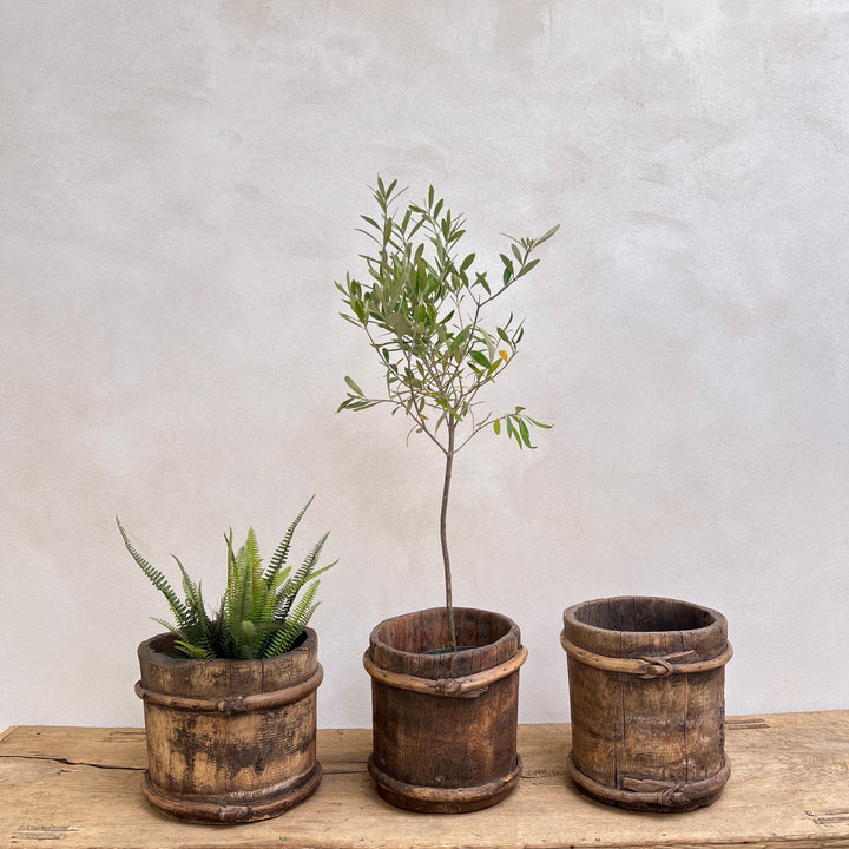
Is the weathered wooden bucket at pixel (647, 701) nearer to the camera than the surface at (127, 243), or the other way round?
The weathered wooden bucket at pixel (647, 701)
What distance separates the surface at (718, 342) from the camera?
229.3 centimeters
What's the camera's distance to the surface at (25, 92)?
225.0 centimeters
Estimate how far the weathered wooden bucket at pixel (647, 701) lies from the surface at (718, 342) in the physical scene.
75.3 centimeters
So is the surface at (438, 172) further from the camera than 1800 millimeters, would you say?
Yes
